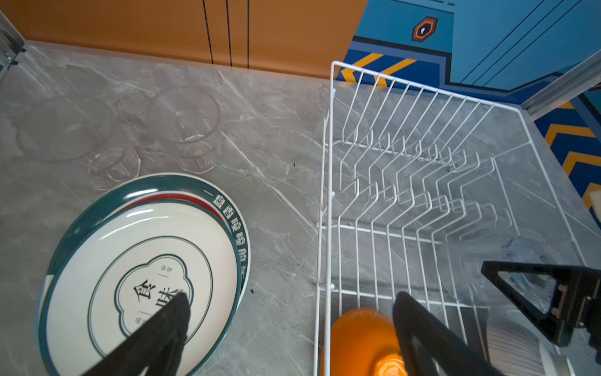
- gap fingertips the dish rack at (x=424, y=150): 44.5 cm
